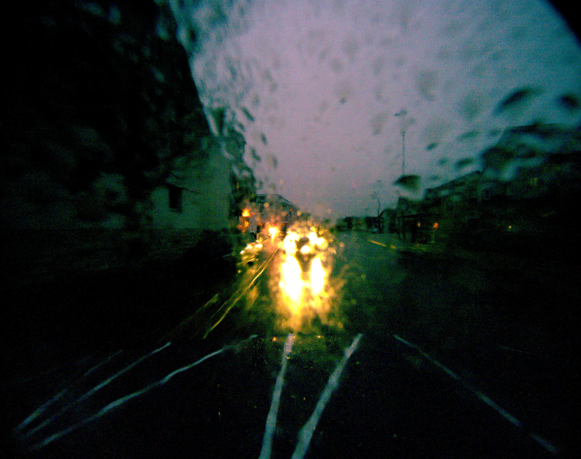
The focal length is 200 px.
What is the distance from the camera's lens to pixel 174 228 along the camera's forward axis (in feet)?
30.5

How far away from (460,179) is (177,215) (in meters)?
54.8

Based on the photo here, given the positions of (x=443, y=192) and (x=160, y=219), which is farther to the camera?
(x=443, y=192)

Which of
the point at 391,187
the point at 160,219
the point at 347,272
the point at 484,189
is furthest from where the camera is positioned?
the point at 484,189

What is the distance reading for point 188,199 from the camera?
10.4 m

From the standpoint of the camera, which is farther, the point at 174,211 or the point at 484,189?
the point at 484,189

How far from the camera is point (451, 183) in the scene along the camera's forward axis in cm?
4632

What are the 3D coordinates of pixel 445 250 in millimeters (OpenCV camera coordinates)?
(6998, 829, 9280)

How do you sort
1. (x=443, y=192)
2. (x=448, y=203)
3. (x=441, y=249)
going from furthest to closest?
(x=443, y=192) → (x=448, y=203) → (x=441, y=249)

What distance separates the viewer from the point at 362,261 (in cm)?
962

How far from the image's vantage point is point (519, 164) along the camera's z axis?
73.6 feet

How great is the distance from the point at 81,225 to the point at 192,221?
5264mm

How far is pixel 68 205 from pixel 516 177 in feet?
116

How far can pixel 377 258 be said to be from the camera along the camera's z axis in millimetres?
10315

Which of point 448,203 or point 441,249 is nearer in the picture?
point 441,249

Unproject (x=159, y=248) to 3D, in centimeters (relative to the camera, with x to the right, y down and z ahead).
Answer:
(-544, 68, 838)

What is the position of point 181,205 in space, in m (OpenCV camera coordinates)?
(-5.31, -1.26, 9.83)

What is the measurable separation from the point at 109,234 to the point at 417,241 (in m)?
18.2

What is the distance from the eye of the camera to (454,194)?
40546mm

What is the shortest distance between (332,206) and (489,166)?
22897mm

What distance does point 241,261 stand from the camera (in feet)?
23.2

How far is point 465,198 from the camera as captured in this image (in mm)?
40092

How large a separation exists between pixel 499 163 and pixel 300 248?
1140 inches
